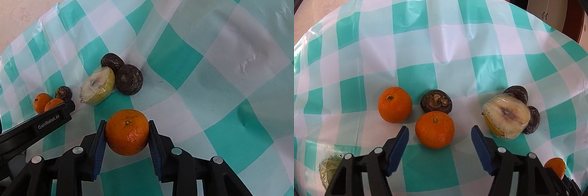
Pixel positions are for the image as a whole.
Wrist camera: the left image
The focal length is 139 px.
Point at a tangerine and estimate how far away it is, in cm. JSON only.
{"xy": [127, 132], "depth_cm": 9.7}
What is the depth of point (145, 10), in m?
0.19
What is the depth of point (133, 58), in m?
0.19
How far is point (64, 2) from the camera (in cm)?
23.9
